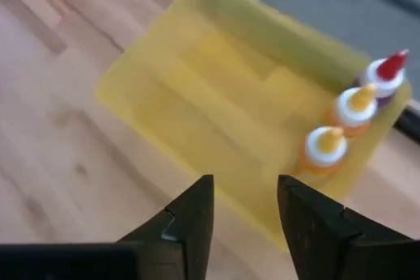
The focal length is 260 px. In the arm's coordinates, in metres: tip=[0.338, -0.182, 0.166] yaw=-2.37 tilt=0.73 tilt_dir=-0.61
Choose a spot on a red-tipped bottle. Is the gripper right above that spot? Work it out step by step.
Red-tipped bottle: pixel (385, 73)
Spot straight below the gripper: (263, 220)
Error right in the image ~ 0.099 m
Error up in the image ~ 0.098 m
Image right, in the arm's axes = (cos(yaw), sin(yaw)) = (cos(-2.37), sin(-2.37)) = (-0.717, -0.697)
Image up, in the arm's axes = (-sin(yaw), cos(yaw)) = (0.697, -0.717)
Move = error right * image right + error up * image up = 0.099 * (-0.717, -0.697) + 0.098 * (0.697, -0.717) = (-0.003, -0.139) m
New position = tip + move = (0.338, -0.182) + (-0.003, -0.139) = (0.335, -0.321) m
Length of the move = sqrt((-0.003)**2 + (-0.139)**2) = 0.139 m
Lined up (within 0.02 m)? 0.139 >= 0.02, so no
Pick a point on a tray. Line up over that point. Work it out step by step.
Tray: pixel (210, 105)
Spot straight below the gripper: (263, 220)
Error right in the image ~ -0.057 m
Error up in the image ~ 0.134 m
Image right, in the arm's axes = (cos(yaw), sin(yaw)) = (cos(-2.37), sin(-2.37)) = (-0.717, -0.697)
Image up, in the arm's axes = (-sin(yaw), cos(yaw)) = (0.697, -0.717)
Move = error right * image right + error up * image up = -0.057 * (-0.717, -0.697) + 0.134 * (0.697, -0.717) = (0.134, -0.056) m
New position = tip + move = (0.338, -0.182) + (0.134, -0.056) = (0.472, -0.238) m
Length of the move = sqrt(0.134**2 + (-0.056)**2) = 0.145 m
Lined up already (within 0.02 m)? 0.145 >= 0.02, so no
